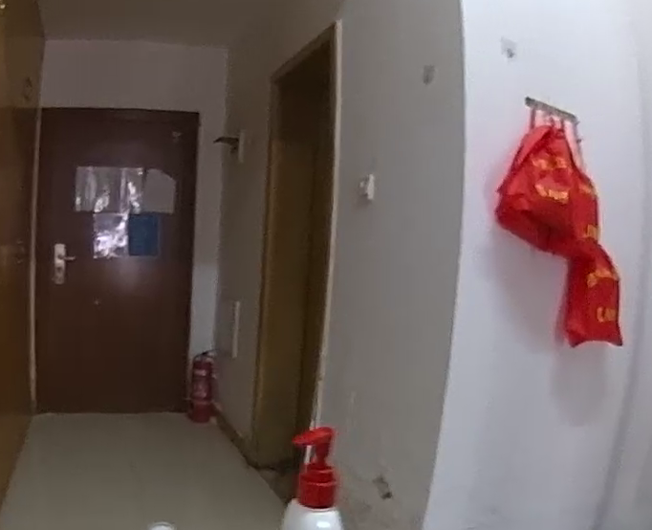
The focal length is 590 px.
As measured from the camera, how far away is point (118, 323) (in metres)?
3.663

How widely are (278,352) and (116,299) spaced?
1.371 m

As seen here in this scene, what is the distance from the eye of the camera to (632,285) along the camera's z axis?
69.29 inches

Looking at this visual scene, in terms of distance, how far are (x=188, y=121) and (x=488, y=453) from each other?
120.12 inches

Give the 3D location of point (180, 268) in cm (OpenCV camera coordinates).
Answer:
(-95.1, 0.9, 383.0)

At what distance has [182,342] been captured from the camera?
3835mm

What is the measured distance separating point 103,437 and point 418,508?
88.20 inches

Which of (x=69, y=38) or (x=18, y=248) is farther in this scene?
(x=69, y=38)

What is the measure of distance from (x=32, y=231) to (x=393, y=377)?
273.4 centimetres

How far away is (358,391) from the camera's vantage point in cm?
193.4

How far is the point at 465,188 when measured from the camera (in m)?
1.489

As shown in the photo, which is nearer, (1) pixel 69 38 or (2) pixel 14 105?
(2) pixel 14 105

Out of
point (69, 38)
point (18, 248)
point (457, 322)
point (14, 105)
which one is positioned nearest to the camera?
point (457, 322)

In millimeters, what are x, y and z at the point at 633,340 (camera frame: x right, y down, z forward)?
(1029, 167, 1773)

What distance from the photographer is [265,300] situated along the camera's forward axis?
2.909 m

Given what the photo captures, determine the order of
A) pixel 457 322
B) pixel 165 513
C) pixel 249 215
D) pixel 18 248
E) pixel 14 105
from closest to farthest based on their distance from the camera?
pixel 457 322, pixel 165 513, pixel 14 105, pixel 18 248, pixel 249 215

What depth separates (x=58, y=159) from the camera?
11.564 feet

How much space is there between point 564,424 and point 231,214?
249.3cm

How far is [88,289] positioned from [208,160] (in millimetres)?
1175

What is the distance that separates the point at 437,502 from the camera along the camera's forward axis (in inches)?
58.66

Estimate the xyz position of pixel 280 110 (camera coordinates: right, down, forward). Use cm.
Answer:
(-19.2, -77.6, 287.3)

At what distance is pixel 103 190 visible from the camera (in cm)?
363.6

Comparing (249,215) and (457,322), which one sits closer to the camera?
(457,322)
